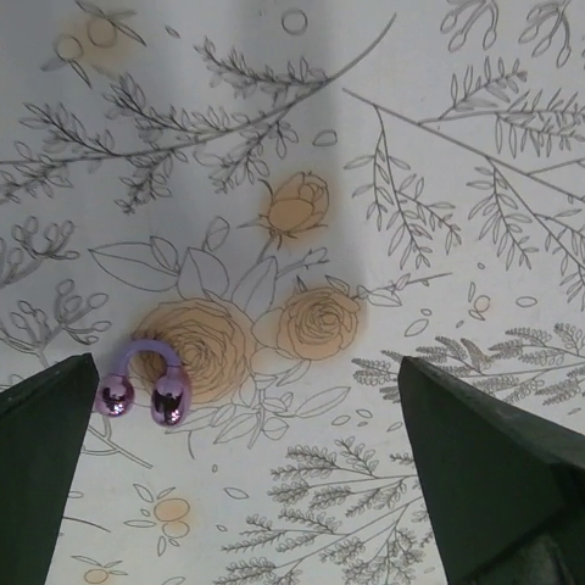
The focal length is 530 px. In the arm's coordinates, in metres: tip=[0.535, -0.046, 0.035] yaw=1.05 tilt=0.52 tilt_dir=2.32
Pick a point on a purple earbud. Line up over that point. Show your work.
Purple earbud: at (172, 389)
Where the gripper would land: (235, 336)
Offset right in the image ≈ -0.020 m
Offset up in the image ≈ -0.011 m
Image right, in the arm's axes = (cos(yaw), sin(yaw)) = (cos(1.05), sin(1.05)) = (0.498, 0.867)
Image up, in the arm's axes = (-sin(yaw), cos(yaw)) = (-0.867, 0.498)
Move = offset right × image right + offset up × image up = -0.020 × (0.498, 0.867) + (-0.011) × (-0.867, 0.498) = (0.000, -0.023) m
New position = tip + move = (0.535, -0.046) + (0.000, -0.023) = (0.535, -0.069) m
Length of the move = √(0.000² + (-0.023)²) = 0.023 m
Already lined up (within 0.02 m)? 0.023 ≥ 0.02, so no
